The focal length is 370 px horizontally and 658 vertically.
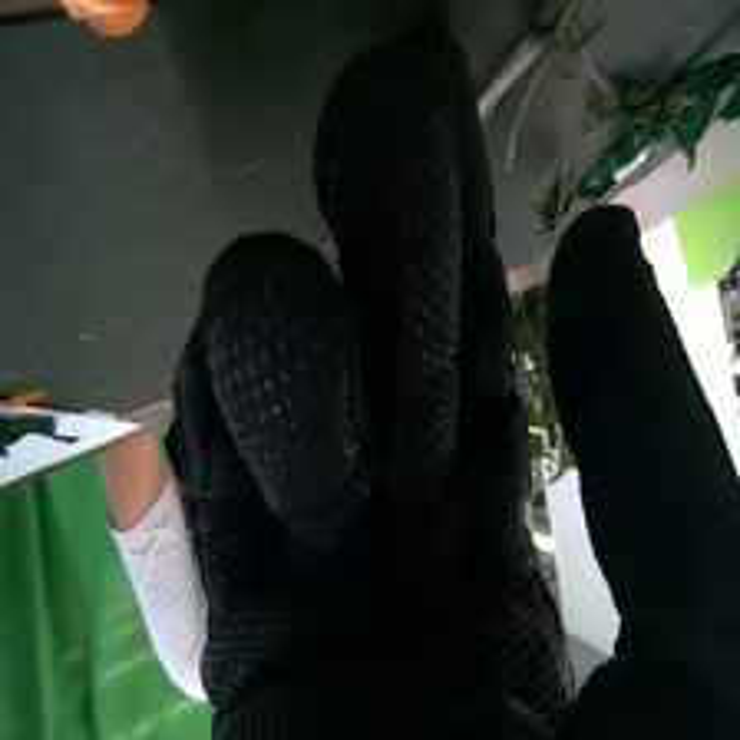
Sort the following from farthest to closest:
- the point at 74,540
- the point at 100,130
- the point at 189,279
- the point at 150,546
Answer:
1. the point at 74,540
2. the point at 150,546
3. the point at 189,279
4. the point at 100,130

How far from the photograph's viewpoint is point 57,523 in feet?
3.738

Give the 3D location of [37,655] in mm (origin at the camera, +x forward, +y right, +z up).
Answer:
(1098, -994, -480)

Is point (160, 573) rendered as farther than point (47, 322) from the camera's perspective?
Yes

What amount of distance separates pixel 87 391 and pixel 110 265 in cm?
13.8

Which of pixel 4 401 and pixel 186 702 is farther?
pixel 186 702

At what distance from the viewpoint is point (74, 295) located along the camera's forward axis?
140 mm

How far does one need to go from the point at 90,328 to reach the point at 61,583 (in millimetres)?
1329

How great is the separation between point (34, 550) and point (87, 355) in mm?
1310

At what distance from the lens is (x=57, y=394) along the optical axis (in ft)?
0.715

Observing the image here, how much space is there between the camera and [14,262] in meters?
0.112

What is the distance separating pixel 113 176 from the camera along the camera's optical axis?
0.100 meters

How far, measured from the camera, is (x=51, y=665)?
110.9 centimetres

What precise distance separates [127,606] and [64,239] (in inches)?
53.44

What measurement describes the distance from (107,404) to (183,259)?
18.0cm

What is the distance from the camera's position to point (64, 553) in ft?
3.741

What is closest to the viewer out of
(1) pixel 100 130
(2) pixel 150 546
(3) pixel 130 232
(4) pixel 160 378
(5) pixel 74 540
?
(1) pixel 100 130

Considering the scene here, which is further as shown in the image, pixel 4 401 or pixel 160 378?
pixel 160 378

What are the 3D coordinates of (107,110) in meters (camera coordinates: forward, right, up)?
(0.083, -0.060, 0.032)

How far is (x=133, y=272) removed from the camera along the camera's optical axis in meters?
0.142

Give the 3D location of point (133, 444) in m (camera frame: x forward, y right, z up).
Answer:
(0.654, -0.424, -0.076)

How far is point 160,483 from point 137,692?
2.508 feet

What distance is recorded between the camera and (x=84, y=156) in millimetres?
91
